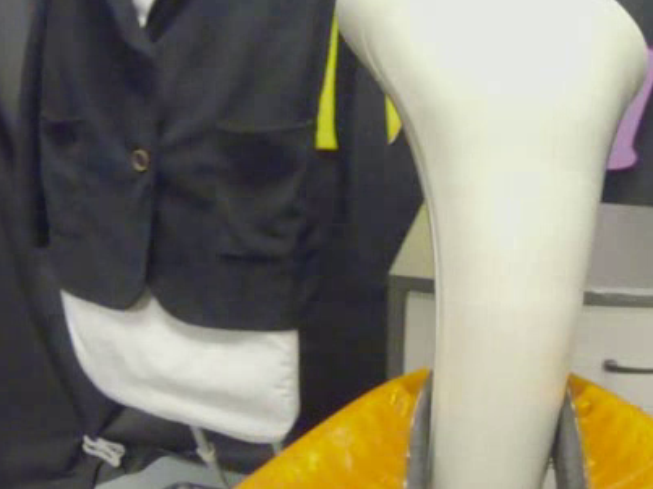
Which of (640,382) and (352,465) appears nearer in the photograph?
(352,465)

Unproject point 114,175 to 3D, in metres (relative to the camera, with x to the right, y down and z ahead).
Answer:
(-0.253, -0.077, 0.567)

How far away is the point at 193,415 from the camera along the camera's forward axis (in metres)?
0.64

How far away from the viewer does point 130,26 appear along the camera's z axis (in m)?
0.52

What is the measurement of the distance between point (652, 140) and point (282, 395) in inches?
34.46

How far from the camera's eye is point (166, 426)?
4.663 feet

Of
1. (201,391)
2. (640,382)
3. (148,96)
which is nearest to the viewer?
(640,382)

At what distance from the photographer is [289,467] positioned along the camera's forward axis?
0.10 metres

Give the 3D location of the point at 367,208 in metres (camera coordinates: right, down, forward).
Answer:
(0.044, -0.046, 0.574)

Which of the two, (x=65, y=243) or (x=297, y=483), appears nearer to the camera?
(x=297, y=483)

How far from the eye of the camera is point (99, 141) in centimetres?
56.2

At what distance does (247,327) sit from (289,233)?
0.13 metres

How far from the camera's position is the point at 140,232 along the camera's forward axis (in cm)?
57.0

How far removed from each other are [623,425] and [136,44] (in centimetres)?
58.5

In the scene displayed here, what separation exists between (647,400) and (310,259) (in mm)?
397

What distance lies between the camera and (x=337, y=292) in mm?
626

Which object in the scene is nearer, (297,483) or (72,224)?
(297,483)

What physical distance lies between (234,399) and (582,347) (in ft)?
1.32

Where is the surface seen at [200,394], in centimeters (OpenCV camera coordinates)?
(-17.0, 21.3, 61.7)

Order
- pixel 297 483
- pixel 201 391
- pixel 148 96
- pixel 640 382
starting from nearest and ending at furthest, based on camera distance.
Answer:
pixel 297 483
pixel 640 382
pixel 148 96
pixel 201 391

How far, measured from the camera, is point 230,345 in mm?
592

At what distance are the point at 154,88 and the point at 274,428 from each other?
467mm

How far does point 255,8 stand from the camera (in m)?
0.49
